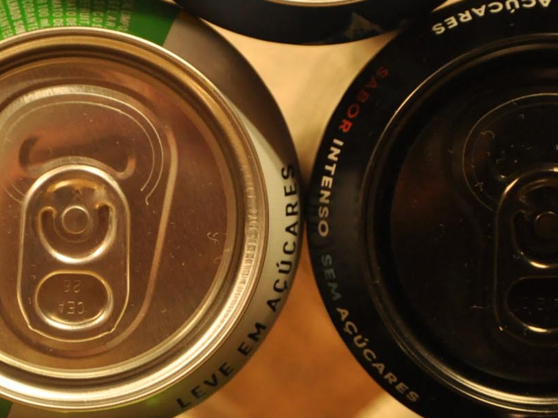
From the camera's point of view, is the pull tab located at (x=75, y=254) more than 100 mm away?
yes
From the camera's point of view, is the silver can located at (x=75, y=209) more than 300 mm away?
no
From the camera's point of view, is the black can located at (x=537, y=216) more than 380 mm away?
no
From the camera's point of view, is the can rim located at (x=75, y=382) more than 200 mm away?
no
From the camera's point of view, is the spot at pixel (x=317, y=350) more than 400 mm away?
no
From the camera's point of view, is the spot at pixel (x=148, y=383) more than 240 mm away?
no
